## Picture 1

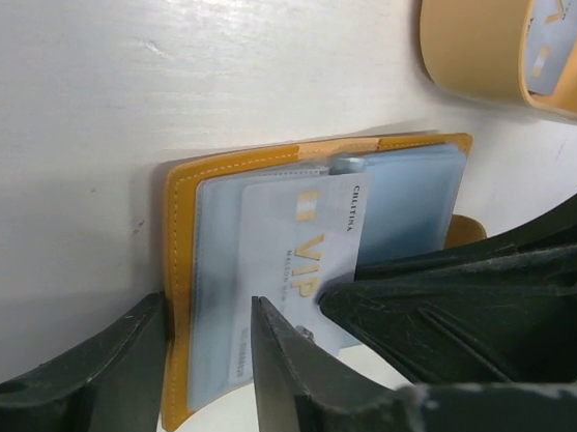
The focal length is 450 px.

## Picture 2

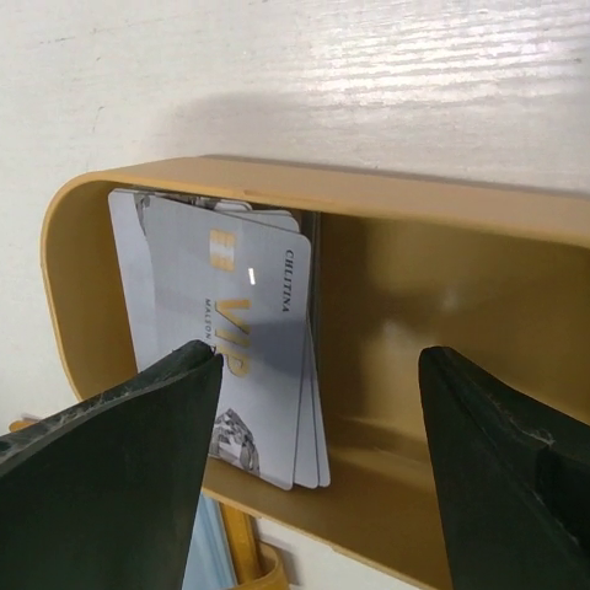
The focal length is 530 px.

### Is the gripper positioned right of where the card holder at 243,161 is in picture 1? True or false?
false

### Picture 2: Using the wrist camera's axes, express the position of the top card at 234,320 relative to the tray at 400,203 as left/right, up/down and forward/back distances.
43 millimetres to the left, then 28 millimetres down, then 36 millimetres forward

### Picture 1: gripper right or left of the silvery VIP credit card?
left

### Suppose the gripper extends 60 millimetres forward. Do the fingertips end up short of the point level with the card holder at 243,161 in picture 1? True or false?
false

